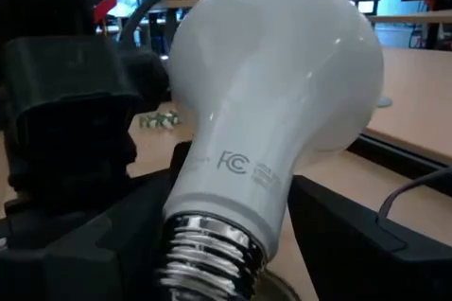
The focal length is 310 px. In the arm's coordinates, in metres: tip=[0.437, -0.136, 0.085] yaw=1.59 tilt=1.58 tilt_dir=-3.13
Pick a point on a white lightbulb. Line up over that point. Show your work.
White lightbulb: at (273, 83)
Where the gripper would land: (229, 183)
Gap right in the image ≈ 0.015 m
Gap up in the image ≈ 0.004 m
Image right, in the arm's axes = (cos(yaw), sin(yaw)) = (cos(1.59), sin(1.59)) = (-0.019, 1.000)
Image up, in the arm's axes = (-sin(yaw), cos(yaw)) = (-1.000, -0.019)
Move = gap right · image right + gap up · image up = 0.015 · (-0.019, 1.000) + 0.004 · (-1.000, -0.019) = (-0.004, 0.015) m
Goal = tip + move = (0.437, -0.136) + (-0.004, 0.015) = (0.433, -0.121) m
Distance to move = √((-0.004)² + 0.015²) = 0.016 m
Already lined up (within 0.02 m)? 0.016 < 0.02, so yes
